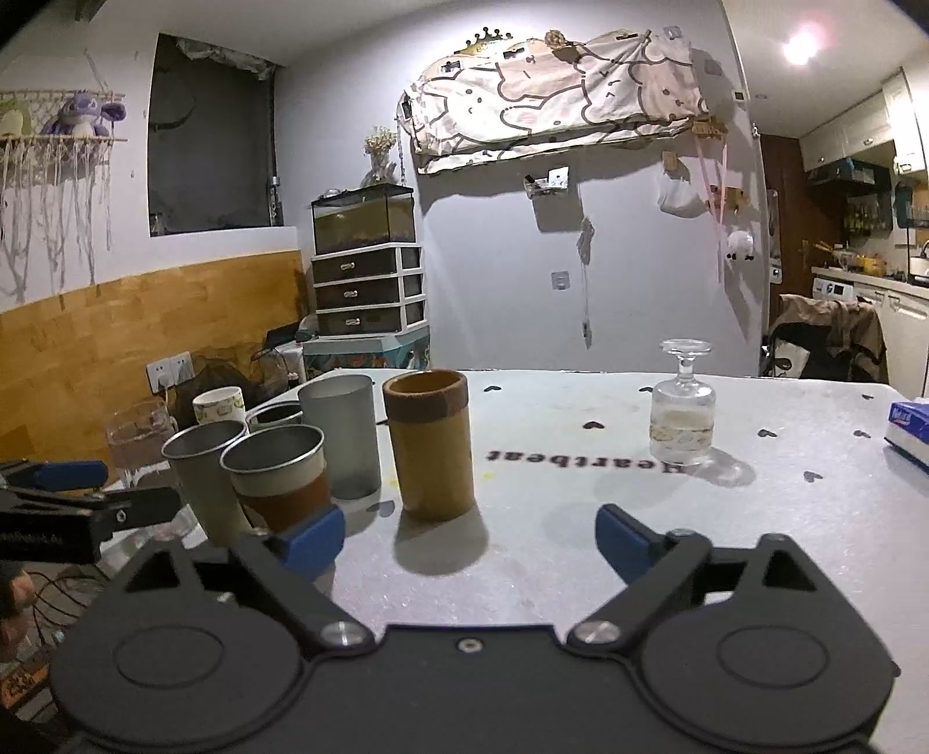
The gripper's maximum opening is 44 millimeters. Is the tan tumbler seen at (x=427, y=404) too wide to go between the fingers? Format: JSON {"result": true}
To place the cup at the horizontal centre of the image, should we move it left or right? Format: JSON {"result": "right"}
